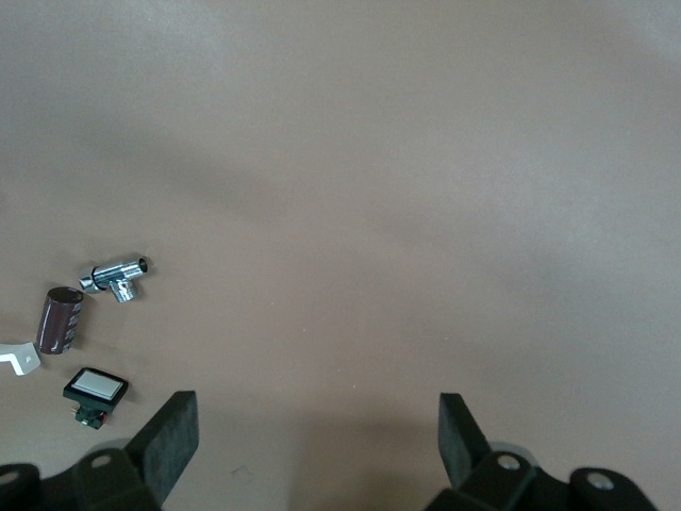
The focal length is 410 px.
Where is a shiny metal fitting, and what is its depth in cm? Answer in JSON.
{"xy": [118, 278], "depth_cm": 38.4}
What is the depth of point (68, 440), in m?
0.461
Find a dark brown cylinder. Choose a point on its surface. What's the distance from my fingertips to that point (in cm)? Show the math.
Where the fingertips would meet: pixel (318, 416), depth ≈ 16.4 cm
Dark brown cylinder: pixel (62, 320), depth ≈ 39.2 cm
Forward = object depth - fingertip depth = 39.2 - 16.4 = 22.8 cm
Right of the fingertips ≈ -26.0 cm
Down from the fingertips ≈ -0.4 cm
Total distance = √(forward² + right² + down²) = √(22.8² + (-26.0)² + (-0.4)²) = 34.6 cm
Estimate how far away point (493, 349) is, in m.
0.434
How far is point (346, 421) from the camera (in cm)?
45.9
